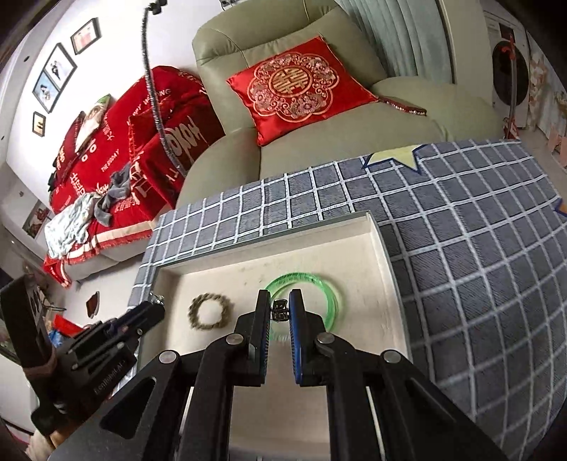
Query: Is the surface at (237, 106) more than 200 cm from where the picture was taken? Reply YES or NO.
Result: NO
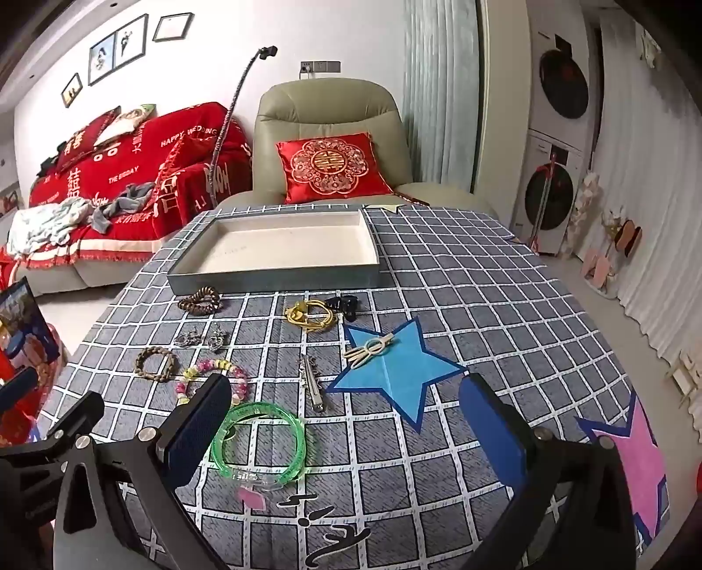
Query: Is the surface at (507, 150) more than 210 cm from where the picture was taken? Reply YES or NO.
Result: NO
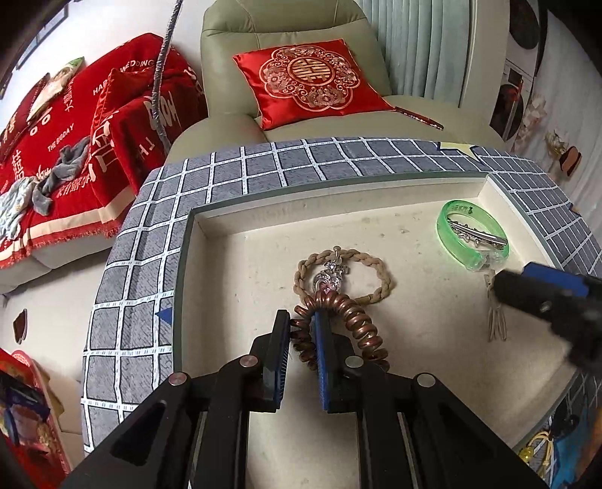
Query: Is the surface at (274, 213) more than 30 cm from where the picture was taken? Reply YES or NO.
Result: NO
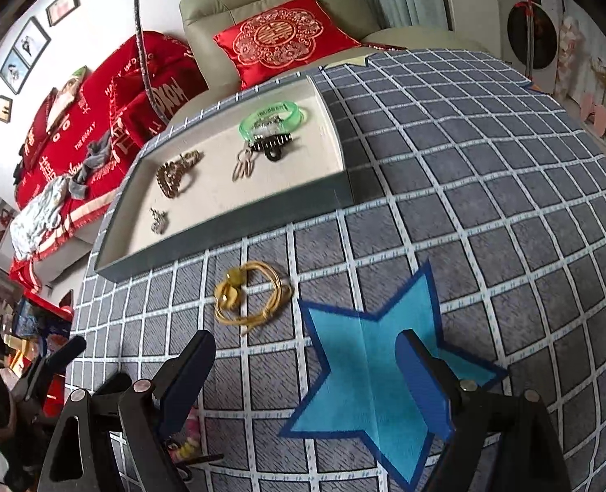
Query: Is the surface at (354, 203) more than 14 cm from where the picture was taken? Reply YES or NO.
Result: YES
